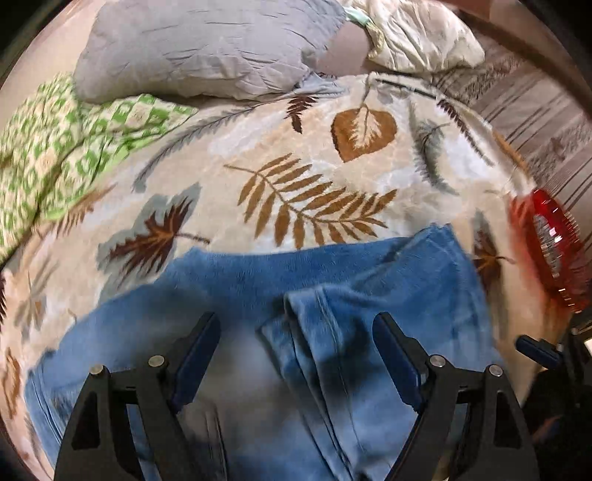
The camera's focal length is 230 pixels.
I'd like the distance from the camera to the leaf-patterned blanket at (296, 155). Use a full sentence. Along the camera's viewing axis, the leaf-patterned blanket at (296, 155) is 0.255 m out.
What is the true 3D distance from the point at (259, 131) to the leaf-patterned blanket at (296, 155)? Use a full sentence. A straight line from the point at (259, 131) to the leaf-patterned blanket at (296, 155) would be 0.074 m long.
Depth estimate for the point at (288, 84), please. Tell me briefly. The camera depth at the point at (288, 84) is 0.302 m.
